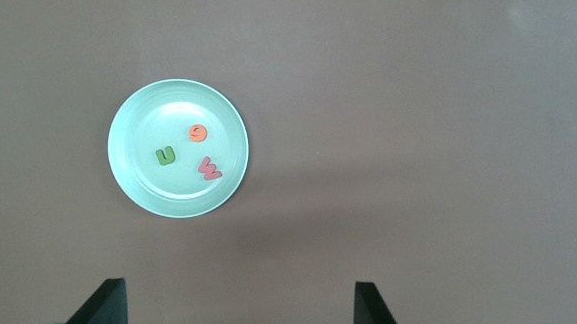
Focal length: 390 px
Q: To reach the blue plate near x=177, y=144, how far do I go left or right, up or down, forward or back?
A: Shift 12.0 cm to the left, 1.9 cm up and 40.8 cm forward.
